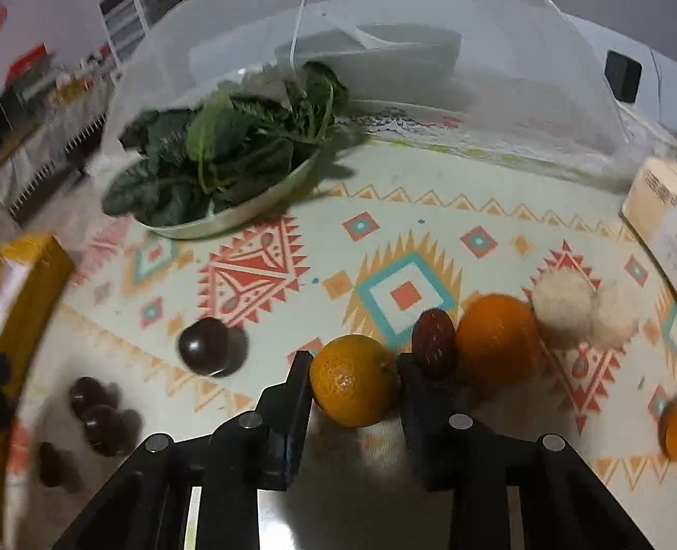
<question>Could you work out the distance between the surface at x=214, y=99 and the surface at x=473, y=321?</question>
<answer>218mm</answer>
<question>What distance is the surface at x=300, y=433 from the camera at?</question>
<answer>84mm</answer>
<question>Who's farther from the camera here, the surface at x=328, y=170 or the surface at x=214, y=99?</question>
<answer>The surface at x=328, y=170</answer>
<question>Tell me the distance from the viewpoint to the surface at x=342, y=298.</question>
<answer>160mm</answer>
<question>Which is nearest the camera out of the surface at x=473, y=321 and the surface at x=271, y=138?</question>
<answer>The surface at x=473, y=321</answer>
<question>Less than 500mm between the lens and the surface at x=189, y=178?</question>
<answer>Yes</answer>
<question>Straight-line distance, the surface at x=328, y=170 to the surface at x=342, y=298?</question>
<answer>120mm</answer>
